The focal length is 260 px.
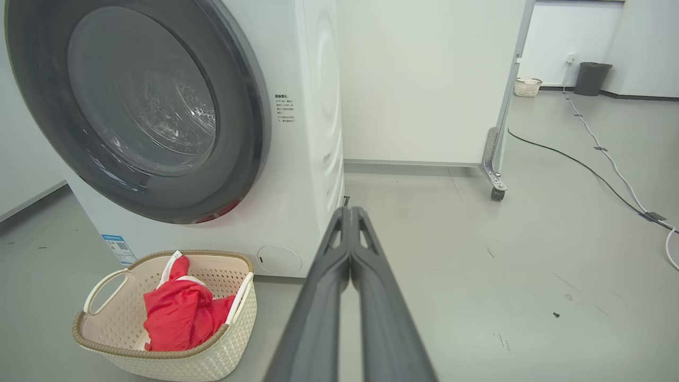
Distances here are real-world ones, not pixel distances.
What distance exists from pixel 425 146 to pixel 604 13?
308.8 centimetres

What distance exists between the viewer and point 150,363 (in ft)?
1.302

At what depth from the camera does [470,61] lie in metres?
0.773

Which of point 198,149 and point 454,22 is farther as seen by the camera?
point 454,22

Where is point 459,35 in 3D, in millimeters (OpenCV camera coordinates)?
(355, -446, 740)

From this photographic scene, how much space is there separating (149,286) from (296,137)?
1.625ft

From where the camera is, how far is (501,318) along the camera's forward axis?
0.551 m

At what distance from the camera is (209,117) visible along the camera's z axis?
1.513ft

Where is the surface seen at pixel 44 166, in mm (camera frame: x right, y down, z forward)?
(-1104, -87, 937)

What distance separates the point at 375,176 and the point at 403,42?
1.806ft

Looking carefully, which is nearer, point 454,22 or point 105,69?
point 105,69

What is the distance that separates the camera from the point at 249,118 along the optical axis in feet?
1.295

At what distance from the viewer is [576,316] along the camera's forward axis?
535 millimetres

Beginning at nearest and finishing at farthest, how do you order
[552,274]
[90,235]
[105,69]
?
[105,69]
[552,274]
[90,235]

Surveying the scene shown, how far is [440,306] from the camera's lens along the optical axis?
587 millimetres

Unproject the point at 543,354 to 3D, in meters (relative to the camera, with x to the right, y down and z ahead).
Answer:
(0.397, 0.316, 0.477)

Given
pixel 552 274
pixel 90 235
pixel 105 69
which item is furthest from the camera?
pixel 90 235

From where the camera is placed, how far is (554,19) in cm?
247.5

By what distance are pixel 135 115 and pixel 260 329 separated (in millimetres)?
500

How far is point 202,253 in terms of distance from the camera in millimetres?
584

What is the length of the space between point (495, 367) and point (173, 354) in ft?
1.812

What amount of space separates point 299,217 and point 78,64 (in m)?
0.474

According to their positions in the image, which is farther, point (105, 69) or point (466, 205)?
point (466, 205)
